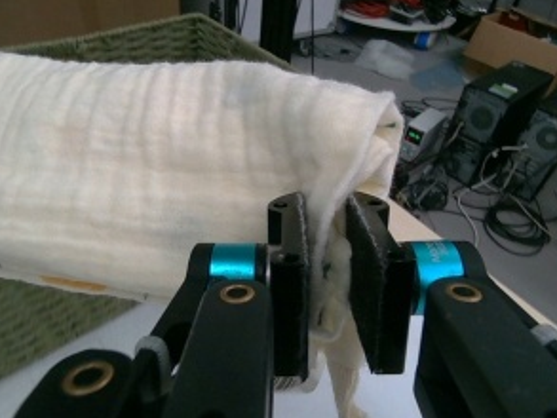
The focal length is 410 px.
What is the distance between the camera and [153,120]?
135mm

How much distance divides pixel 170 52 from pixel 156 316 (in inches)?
12.70

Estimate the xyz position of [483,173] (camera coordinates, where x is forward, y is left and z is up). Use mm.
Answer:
(1545, -772, 132)

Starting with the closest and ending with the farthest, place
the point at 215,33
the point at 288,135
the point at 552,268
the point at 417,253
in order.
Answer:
the point at 417,253, the point at 288,135, the point at 215,33, the point at 552,268

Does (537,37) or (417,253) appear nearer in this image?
(417,253)

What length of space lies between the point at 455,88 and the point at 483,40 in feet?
1.01

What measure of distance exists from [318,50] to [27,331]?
8.026 ft

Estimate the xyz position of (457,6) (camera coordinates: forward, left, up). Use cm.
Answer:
(274.5, -119.4, 135.3)

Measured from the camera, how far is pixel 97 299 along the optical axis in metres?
0.29

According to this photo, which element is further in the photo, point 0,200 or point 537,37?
point 537,37

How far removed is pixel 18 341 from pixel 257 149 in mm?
239

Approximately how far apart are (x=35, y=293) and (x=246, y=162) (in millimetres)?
201

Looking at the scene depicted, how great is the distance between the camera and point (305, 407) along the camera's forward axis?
0.28m

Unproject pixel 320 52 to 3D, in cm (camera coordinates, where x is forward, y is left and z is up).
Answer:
(242.7, -24.6, 92.1)

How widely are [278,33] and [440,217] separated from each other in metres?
0.82

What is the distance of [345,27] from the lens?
2.62 metres

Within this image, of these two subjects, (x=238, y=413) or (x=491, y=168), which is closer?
(x=238, y=413)

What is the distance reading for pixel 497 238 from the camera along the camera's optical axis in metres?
1.37

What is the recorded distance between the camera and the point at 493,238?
1373mm

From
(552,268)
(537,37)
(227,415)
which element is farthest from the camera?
(537,37)

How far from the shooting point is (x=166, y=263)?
12.6 centimetres

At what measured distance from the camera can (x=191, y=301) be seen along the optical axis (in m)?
0.07

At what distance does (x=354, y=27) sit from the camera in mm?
2669
